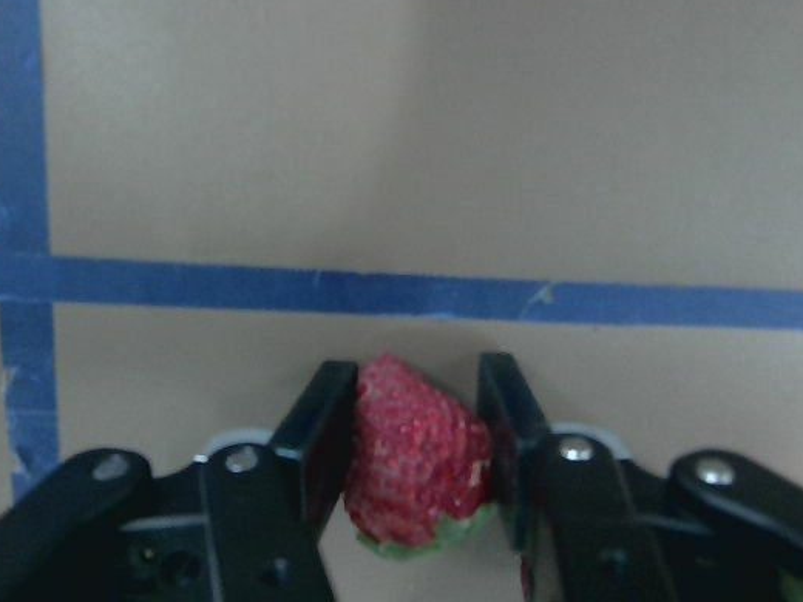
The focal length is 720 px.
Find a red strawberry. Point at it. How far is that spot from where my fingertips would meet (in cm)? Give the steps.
Where the fingertips would meet: at (412, 404), depth ≈ 15.9 cm
Red strawberry: at (419, 471), depth ≈ 12.7 cm
Forward = object depth - fingertip depth = 12.7 - 15.9 = -3.2 cm
Right of the fingertips ≈ -0.1 cm
Down from the fingertips ≈ 0.4 cm
Distance = √(forward² + right² + down²) = √((-3.2)² + (-0.1)² + 0.4²) = 3.2 cm
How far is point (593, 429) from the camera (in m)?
0.153
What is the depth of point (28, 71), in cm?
11.7
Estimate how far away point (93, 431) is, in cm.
14.6
